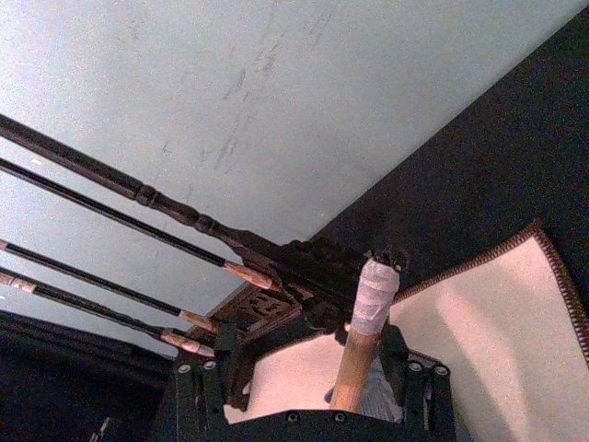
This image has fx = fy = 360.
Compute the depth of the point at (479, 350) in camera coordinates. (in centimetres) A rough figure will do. 21
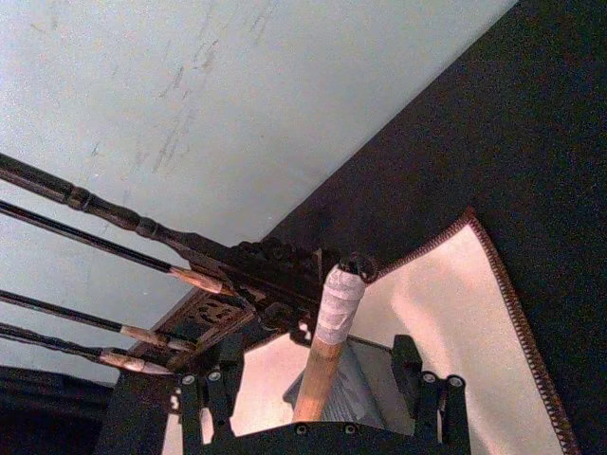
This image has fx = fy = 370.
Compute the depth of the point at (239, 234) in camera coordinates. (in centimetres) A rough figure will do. 50
